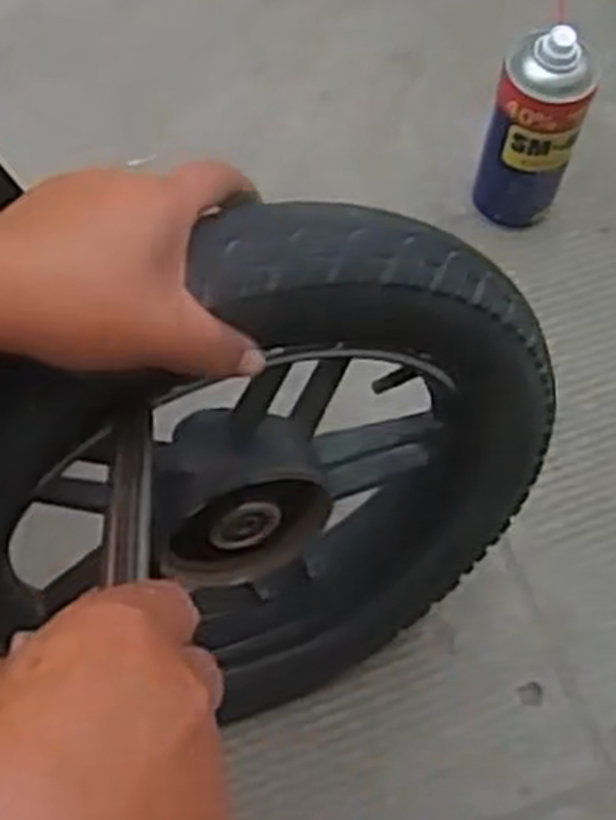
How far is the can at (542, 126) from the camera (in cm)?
81.8
